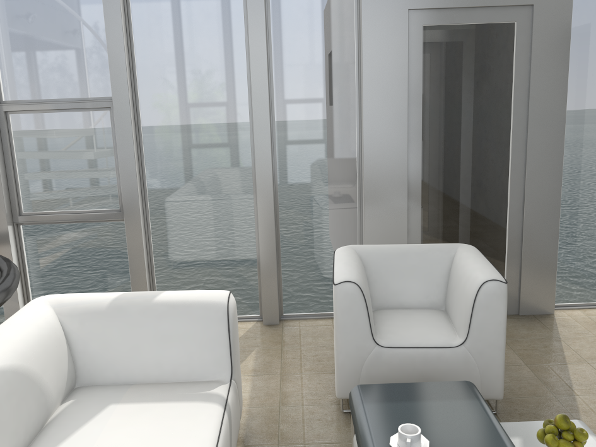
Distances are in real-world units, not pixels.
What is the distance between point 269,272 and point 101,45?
1.89m

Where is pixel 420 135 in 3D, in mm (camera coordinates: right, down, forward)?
(819, -591, 3745)

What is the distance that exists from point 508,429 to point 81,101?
3.18m

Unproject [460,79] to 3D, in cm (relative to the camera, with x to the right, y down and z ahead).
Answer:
(107, -95, 369)

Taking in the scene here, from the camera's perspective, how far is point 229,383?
2415mm

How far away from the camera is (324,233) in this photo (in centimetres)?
398

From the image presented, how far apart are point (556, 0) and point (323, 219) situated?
206 cm

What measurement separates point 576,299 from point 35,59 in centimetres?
415

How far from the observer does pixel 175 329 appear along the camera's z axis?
2.44 meters

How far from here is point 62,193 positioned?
12.8 ft

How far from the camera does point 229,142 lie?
12.6 ft

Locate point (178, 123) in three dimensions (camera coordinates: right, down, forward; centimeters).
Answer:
(-82, -68, 380)

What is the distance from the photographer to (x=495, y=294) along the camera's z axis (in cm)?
261

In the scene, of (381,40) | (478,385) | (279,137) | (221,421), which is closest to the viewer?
(221,421)

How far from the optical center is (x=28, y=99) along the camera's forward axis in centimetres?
375

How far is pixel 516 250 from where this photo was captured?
392 cm

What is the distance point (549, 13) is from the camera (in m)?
3.58

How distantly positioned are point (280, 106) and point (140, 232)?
1294mm

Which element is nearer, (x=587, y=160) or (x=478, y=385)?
(x=478, y=385)

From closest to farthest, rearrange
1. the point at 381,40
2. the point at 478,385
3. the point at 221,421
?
the point at 221,421
the point at 478,385
the point at 381,40

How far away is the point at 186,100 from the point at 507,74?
2.14m

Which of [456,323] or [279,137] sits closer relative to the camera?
[456,323]
